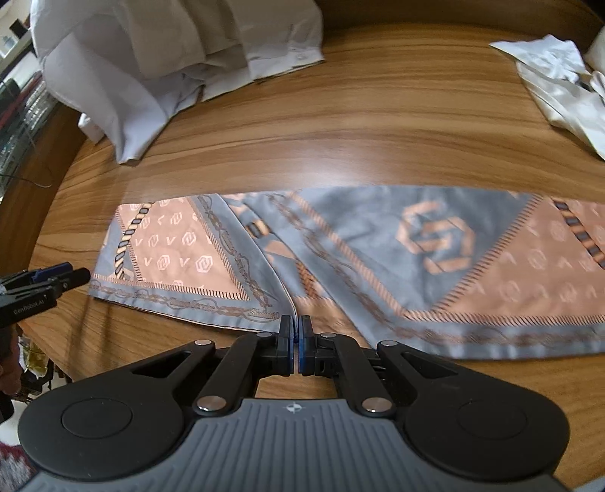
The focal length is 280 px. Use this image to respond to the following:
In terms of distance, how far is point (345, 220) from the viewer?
21.5 centimetres

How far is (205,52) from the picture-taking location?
0.35 m

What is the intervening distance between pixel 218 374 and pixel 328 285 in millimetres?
139

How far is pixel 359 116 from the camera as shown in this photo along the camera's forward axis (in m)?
0.26

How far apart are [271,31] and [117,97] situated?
27.4 centimetres

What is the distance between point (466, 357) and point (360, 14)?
48.7 centimetres

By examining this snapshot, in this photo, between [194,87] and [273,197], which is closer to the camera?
[273,197]

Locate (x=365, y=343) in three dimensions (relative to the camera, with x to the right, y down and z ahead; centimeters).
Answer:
(4.6, 6.0, 17.6)

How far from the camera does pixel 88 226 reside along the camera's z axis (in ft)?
1.17

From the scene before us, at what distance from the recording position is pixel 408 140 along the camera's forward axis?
0.742ft

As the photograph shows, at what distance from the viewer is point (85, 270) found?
245mm

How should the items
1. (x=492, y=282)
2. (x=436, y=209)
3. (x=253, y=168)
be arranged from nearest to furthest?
1. (x=492, y=282)
2. (x=436, y=209)
3. (x=253, y=168)

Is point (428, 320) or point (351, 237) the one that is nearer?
point (428, 320)

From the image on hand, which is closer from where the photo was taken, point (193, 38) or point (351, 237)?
point (351, 237)

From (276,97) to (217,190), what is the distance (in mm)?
146

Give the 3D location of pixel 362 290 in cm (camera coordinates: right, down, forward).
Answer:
(4.6, 2.5, 19.1)

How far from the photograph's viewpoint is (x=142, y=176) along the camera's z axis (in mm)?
345

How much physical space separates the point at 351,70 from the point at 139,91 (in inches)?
13.30

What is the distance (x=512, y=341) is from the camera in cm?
13.9

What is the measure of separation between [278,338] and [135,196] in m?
0.32

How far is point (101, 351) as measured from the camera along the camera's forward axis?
251 millimetres

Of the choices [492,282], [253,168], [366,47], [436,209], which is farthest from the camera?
[366,47]

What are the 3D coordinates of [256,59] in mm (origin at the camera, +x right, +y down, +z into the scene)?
(-56, -273, 327)
